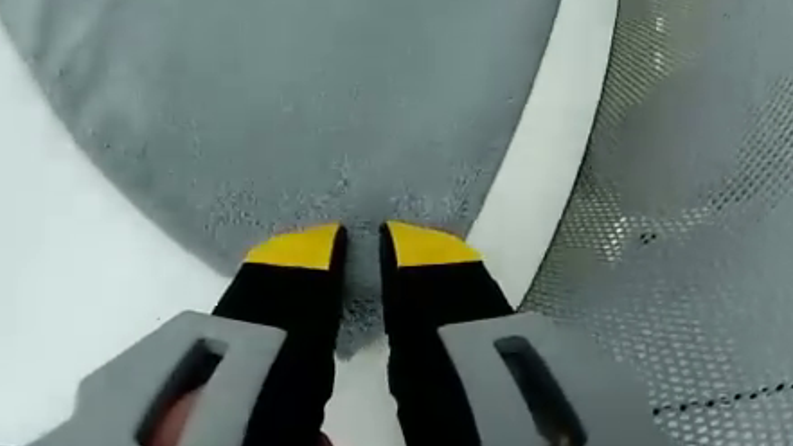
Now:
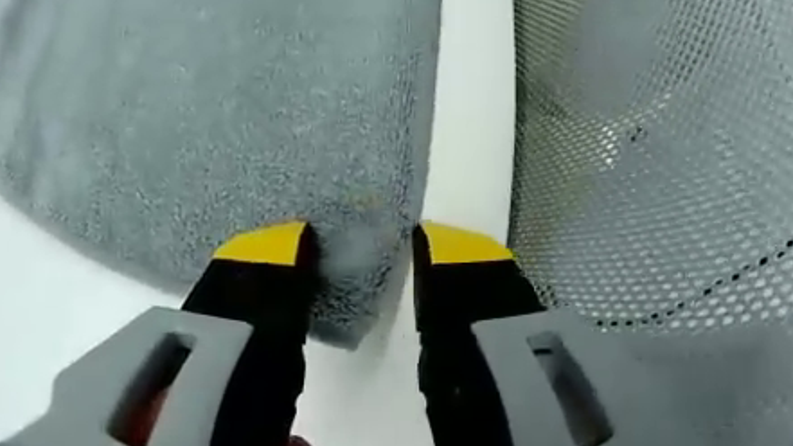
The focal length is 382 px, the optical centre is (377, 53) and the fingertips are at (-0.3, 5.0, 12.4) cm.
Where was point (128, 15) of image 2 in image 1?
out of view
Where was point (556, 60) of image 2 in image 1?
[610, 144]
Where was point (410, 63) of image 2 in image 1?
[495, 114]
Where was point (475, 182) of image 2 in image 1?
[512, 241]
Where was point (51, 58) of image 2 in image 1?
out of view
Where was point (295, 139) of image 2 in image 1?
[365, 150]
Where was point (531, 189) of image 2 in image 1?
[549, 258]
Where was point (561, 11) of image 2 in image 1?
[628, 97]
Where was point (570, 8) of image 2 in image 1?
[636, 96]
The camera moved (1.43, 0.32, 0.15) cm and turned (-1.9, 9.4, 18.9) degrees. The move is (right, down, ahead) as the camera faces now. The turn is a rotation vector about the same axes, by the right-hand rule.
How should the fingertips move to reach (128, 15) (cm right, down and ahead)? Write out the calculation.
Match in image 1: out of view, so can't triangulate
Estimated depth ~ 16.3 cm
Right of the camera ~ -12.6 cm
Down from the camera ~ -1.9 cm
From the fingertips = (right, down, depth) - fingertips = (-12.6, -1.9, 16.3) - (-0.3, 5.0, 12.4) = (-12.3, -6.9, 3.9) cm
Between the fingers? no
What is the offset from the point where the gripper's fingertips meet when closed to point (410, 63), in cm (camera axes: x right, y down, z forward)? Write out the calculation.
Match in image 1: (495, 114)
Lens distortion: too large to triangulate
Estimated depth ~ 15.8 cm
Right of the camera = (x - centre x) * depth / focal length = (410 - 377) * 15.8 / 382 = 1.4 cm
Down from the camera = (y - centre y) * depth / focal length = (63 - 53) * 15.8 / 382 = 0.4 cm
From the fingertips = (right, down, depth) - fingertips = (1.4, 0.4, 15.8) - (-0.3, 5.0, 12.4) = (1.7, -4.6, 3.4) cm
Between the fingers? no
